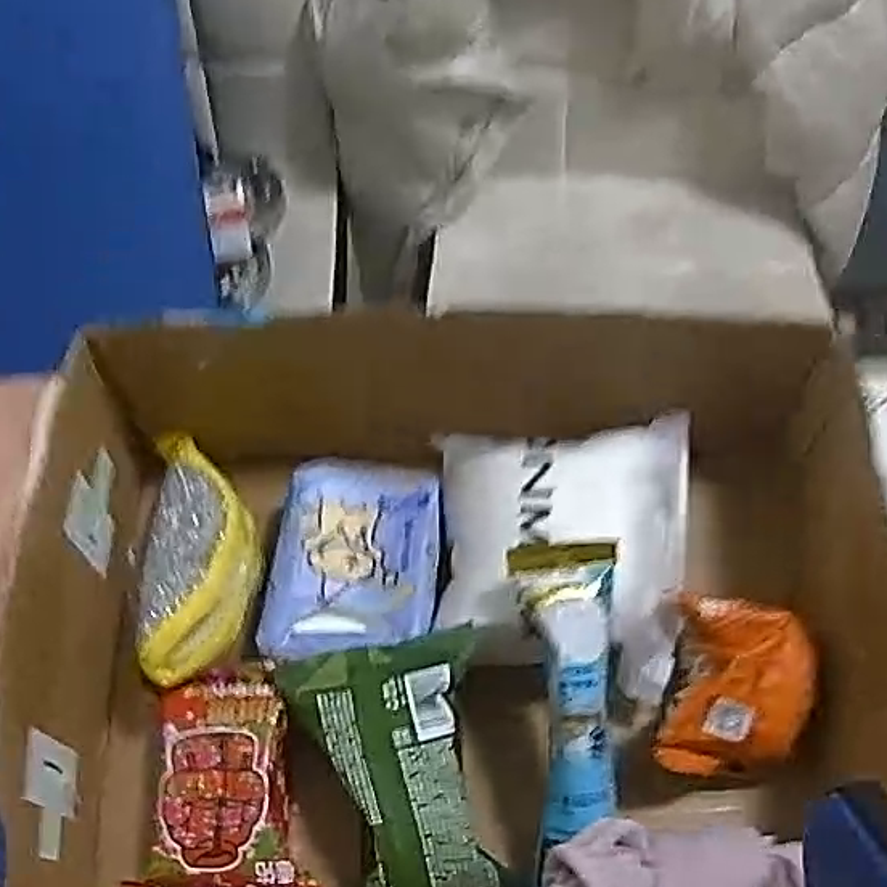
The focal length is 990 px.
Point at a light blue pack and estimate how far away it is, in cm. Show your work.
Position in the image: (354, 551)
Endpoints: (271, 559), (437, 574)
Size in the image = sqrt((437 - 271)^2 + (574 - 559)^2) = 167 px
Physical size ≈ 7.1 cm
Distance = focal length * physical size / size in the image = 990 * 7.1 / 167 = 42.1 cm
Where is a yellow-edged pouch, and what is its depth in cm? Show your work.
Position in the image: (188, 559)
Endpoints: (140, 559), (263, 574)
Size in the image = sqrt((263 - 140)^2 + (574 - 559)^2) = 124 px
Physical size ≈ 5.2 cm
Distance = focal length * physical size / size in the image = 990 * 5.2 / 124 = 41.5 cm
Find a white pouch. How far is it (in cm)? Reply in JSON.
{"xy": [563, 503], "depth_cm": 39.1}
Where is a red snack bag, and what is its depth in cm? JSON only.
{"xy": [220, 792], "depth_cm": 36.2}
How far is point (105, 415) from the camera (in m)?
0.420
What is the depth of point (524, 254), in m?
0.921
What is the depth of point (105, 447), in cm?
42.1
